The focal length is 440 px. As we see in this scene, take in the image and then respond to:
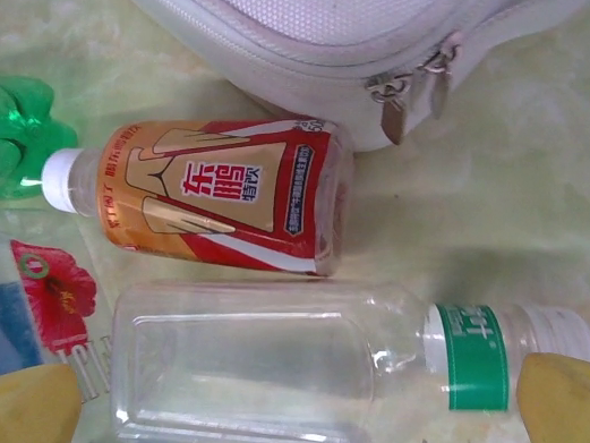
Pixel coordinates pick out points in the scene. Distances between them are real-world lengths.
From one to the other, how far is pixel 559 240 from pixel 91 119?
0.239 meters

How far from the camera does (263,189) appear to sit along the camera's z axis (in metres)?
0.152

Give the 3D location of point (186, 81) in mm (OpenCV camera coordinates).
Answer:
(-57, -74, 229)

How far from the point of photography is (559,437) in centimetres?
8.2

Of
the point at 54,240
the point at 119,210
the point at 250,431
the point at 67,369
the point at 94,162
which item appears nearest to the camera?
the point at 67,369

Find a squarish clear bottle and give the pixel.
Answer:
(263, 360)

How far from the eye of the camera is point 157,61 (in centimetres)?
23.5

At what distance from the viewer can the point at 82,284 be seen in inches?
8.06

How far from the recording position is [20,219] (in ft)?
0.636

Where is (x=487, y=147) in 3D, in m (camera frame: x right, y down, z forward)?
(0.083, -0.032, 0.190)

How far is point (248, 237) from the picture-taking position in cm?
15.3

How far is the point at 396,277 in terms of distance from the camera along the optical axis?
19.4 centimetres

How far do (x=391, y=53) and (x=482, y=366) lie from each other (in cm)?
10.2

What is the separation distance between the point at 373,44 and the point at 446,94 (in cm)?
3.0

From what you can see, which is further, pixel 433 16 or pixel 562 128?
pixel 562 128

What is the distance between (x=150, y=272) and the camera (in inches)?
8.77

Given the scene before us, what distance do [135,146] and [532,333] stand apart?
15.6 centimetres

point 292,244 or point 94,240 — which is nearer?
point 292,244

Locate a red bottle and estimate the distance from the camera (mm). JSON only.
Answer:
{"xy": [212, 196], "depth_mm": 156}
